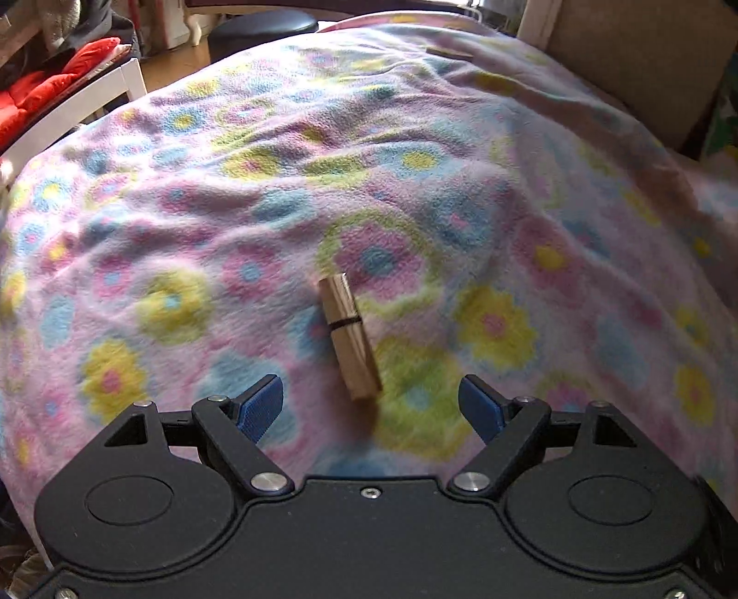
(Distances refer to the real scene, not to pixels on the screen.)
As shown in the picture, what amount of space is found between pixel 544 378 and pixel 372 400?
9.8 cm

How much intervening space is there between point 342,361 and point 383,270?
0.065 meters

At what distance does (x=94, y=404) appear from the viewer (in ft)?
0.484

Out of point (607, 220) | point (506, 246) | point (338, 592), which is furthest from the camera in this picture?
point (607, 220)

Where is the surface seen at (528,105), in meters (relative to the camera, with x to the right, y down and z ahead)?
(0.194, -0.243, 0.347)

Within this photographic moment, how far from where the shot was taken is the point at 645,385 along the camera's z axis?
16.8 cm

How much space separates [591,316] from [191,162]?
348 mm

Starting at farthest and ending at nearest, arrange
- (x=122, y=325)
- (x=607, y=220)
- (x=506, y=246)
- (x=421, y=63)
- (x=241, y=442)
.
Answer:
(x=421, y=63), (x=607, y=220), (x=506, y=246), (x=122, y=325), (x=241, y=442)

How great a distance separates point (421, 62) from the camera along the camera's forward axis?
0.370 m

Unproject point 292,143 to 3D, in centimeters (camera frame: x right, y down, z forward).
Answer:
(-7.1, -13.8, 27.5)

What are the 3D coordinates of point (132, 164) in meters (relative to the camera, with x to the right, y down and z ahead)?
(-0.258, -0.146, 0.281)

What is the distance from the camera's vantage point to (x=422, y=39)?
460 millimetres

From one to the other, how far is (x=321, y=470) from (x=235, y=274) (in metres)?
0.124

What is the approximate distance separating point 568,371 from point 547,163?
0.202 meters

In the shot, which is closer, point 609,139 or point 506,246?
point 506,246

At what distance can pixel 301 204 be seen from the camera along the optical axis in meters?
0.225

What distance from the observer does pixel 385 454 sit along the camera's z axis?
0.157m

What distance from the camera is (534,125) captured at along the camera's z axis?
0.304 m

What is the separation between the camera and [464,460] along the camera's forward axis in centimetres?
15.5

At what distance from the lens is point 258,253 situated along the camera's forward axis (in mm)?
208

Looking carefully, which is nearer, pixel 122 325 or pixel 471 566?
pixel 471 566

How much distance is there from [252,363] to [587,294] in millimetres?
213

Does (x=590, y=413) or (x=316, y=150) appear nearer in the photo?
(x=590, y=413)
